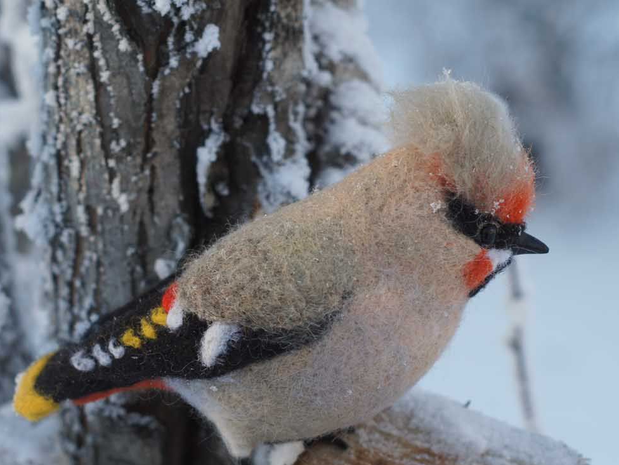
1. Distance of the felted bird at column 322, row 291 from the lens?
About 33.6 centimetres
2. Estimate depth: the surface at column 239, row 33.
About 38.6 centimetres
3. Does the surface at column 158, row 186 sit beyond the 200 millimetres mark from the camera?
Yes
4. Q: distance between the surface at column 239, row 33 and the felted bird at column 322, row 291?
About 10.9 centimetres
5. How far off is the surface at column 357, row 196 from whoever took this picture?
About 34.3 centimetres
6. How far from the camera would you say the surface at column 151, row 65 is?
About 37.5 centimetres
